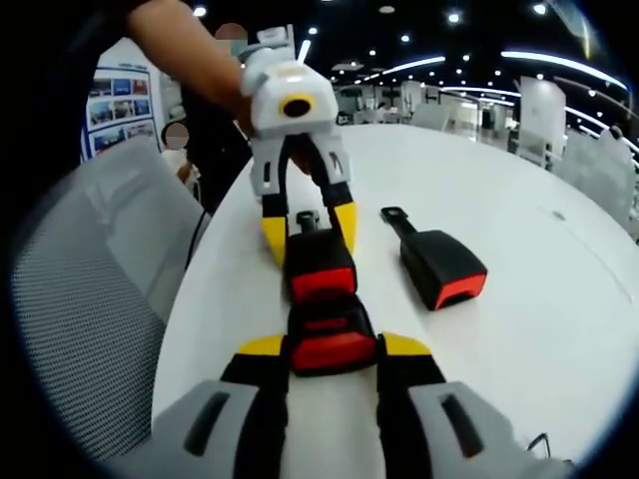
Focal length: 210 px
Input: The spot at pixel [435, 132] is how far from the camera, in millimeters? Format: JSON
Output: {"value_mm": 1024}
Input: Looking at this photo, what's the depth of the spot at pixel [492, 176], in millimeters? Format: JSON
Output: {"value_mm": 375}
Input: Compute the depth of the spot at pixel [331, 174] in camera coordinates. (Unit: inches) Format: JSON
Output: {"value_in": 7.3}
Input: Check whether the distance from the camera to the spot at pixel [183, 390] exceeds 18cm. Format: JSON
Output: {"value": false}
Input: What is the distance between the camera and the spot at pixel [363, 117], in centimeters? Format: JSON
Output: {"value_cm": 455.6}
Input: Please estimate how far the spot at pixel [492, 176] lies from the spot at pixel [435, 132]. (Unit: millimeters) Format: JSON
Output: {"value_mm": 871}
